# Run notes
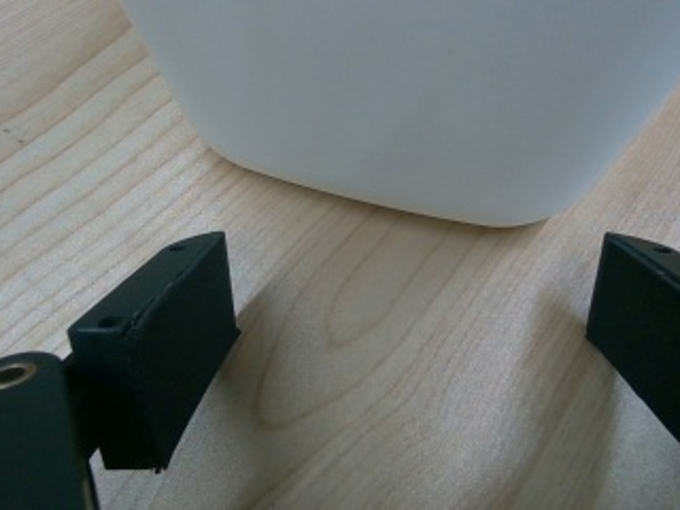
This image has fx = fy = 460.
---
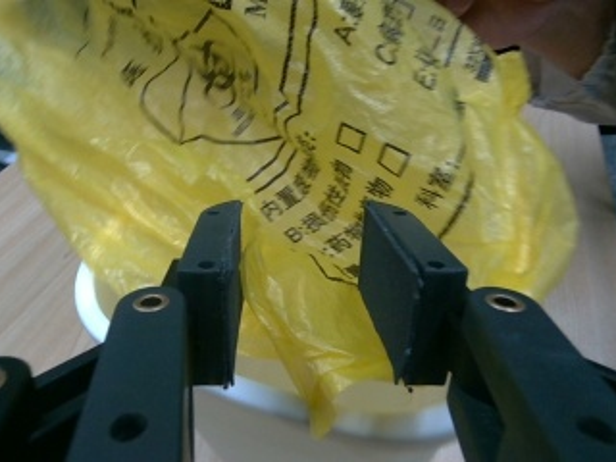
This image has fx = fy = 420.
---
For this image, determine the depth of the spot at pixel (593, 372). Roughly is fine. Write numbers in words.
Six centimetres
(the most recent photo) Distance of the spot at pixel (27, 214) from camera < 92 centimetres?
Yes
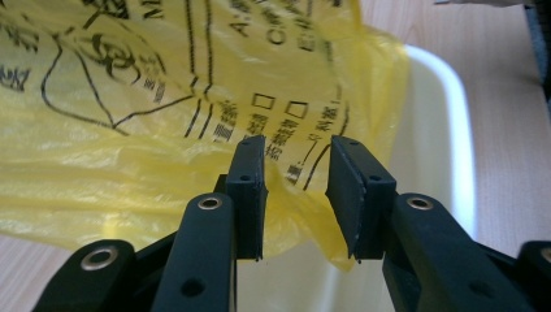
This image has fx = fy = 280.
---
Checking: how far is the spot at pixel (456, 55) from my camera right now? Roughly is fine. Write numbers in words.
Thirty-two centimetres
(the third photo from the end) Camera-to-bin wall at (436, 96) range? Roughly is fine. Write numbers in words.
Eight centimetres
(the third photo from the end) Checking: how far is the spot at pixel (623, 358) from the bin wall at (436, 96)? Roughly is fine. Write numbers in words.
Six centimetres
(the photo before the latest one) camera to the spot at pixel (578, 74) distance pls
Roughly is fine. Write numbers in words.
Twenty-five centimetres
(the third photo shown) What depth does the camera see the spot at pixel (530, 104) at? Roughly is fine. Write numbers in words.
Twenty-six centimetres
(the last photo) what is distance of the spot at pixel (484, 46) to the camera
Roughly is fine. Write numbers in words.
Thirty-two centimetres
